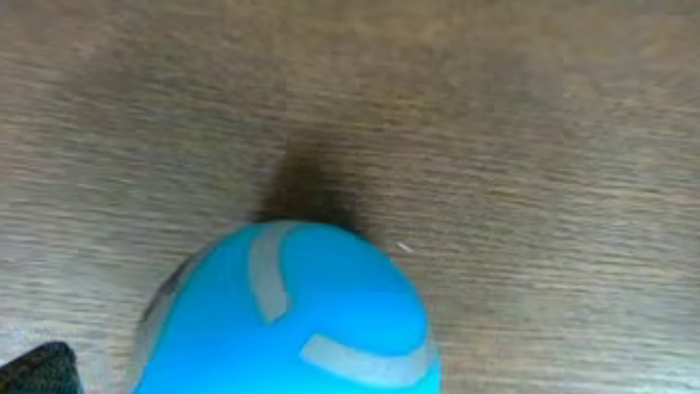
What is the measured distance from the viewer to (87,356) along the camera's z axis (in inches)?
7.40

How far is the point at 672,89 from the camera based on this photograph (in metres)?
0.15

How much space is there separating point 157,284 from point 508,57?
101mm

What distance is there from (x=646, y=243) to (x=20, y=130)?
0.499 ft

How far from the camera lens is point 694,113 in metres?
0.16

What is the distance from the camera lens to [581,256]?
16.7cm

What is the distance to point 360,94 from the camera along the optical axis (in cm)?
16.3

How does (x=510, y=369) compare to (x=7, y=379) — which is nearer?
(x=7, y=379)

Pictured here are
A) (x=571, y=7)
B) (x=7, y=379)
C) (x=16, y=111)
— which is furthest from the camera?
(x=16, y=111)

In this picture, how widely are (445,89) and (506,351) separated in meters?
0.07

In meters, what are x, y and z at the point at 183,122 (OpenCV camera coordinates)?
(-0.039, -0.018, 0.170)

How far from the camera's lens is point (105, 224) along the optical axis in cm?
17.9

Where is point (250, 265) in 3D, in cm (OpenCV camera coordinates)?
(-1.7, 1.2, 13.0)

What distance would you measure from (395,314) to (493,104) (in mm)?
57

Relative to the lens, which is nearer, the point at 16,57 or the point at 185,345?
the point at 185,345

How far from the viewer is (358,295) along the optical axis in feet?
0.43

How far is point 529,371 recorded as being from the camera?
0.18 metres

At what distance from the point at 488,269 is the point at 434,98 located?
44mm

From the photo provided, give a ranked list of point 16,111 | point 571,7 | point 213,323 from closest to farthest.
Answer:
1. point 213,323
2. point 571,7
3. point 16,111

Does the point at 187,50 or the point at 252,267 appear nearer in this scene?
the point at 252,267

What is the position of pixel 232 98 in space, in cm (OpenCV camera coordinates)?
(-2.7, -2.3, 16.7)

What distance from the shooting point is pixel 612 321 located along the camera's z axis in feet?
0.56

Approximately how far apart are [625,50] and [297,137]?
3.10 inches
